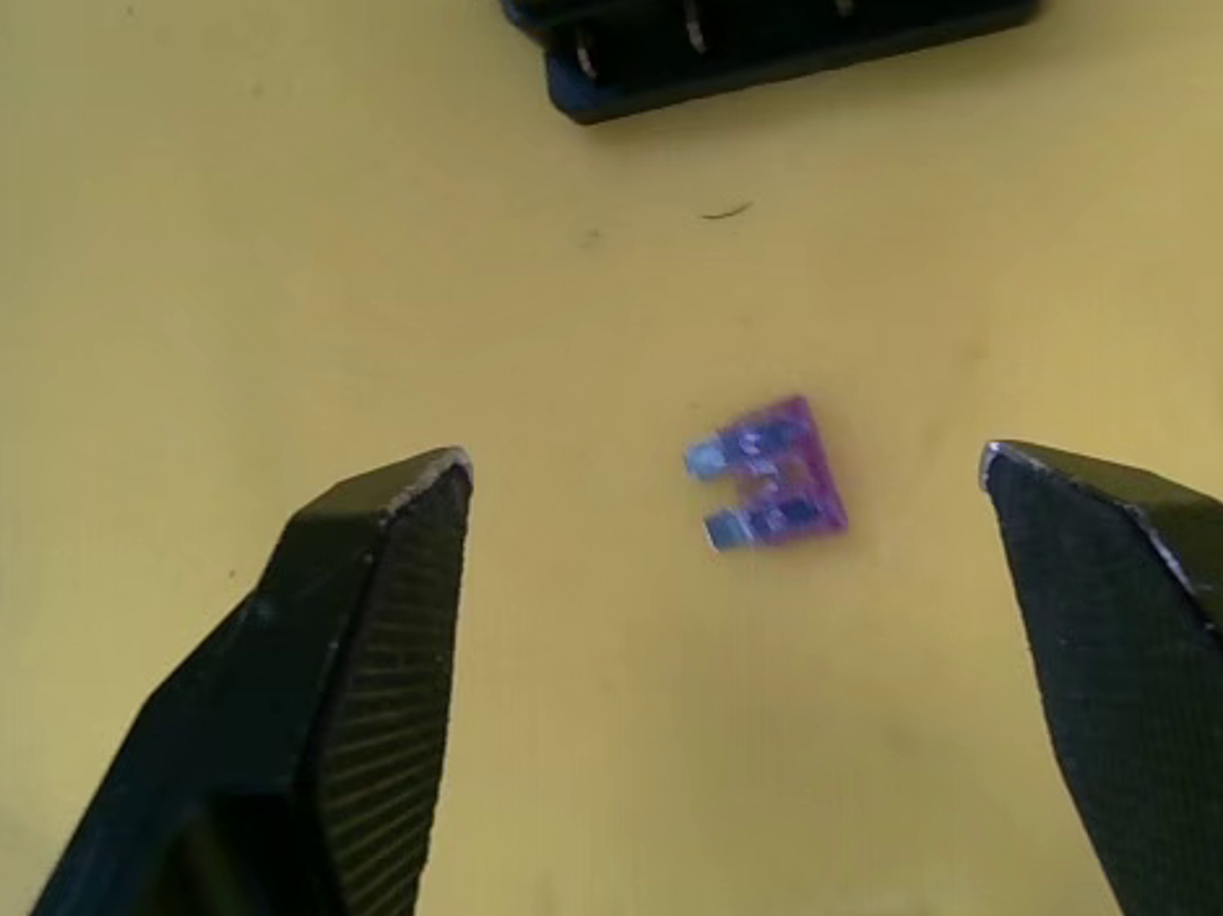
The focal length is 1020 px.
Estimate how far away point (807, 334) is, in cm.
13.3
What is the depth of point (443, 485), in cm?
9.6
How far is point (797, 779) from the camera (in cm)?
13.0
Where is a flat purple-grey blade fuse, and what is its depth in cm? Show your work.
Position in the image: (776, 477)
Edge pixels: (743, 417), (783, 541)
Apparent span = sqrt((783 - 743)**2 + (541 - 417)**2) = 130 px
Actual span ~ 1.7 cm
Depth = focal length * actual span / apparent span = 1020 * 1.7 / 130 = 13.3 cm
